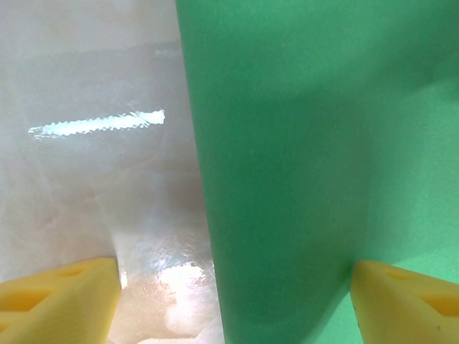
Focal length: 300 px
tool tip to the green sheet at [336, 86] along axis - 1.2 cm
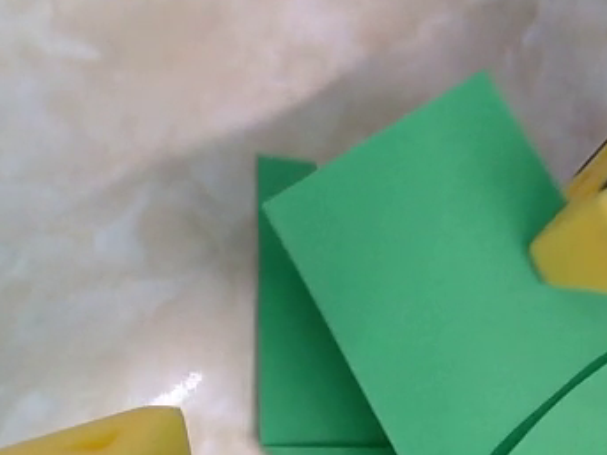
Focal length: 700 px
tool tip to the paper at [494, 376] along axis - 8.8 cm
